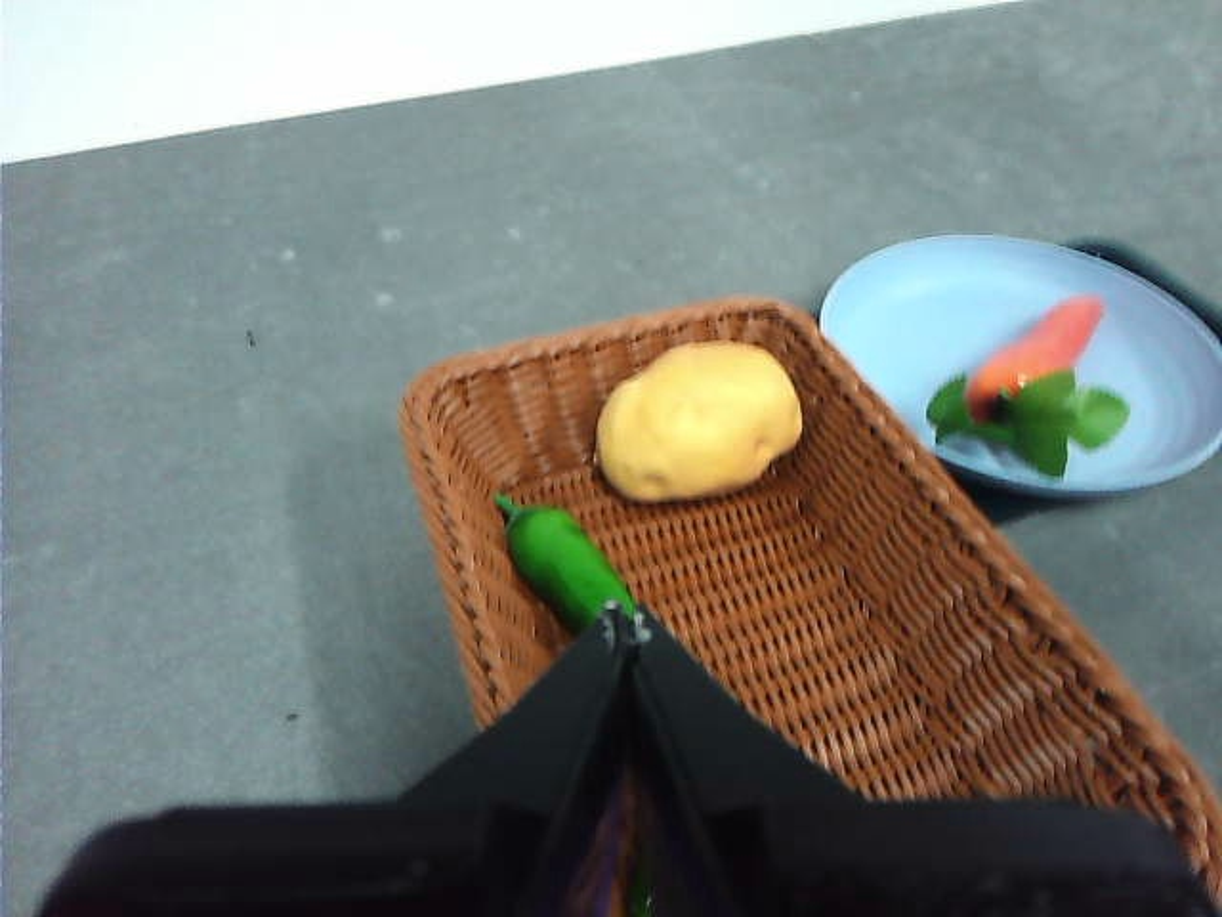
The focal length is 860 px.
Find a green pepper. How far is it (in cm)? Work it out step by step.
Position in the image: (562, 558)
Edges: (530, 584), (586, 536)
Span in pixels = √((586 - 530)² + (584 - 536)²) = 74 px
Real span ≈ 2.9 cm
Depth = focal length · real span / span in pixels = 860 · 2.9 / 74 = 33.7 cm
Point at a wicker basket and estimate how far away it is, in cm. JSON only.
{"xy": [919, 633], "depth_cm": 33.2}
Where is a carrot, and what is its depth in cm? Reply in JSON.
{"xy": [1032, 358], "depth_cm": 44.9}
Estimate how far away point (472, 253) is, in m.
0.561
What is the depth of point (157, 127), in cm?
66.0
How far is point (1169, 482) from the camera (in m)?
0.421
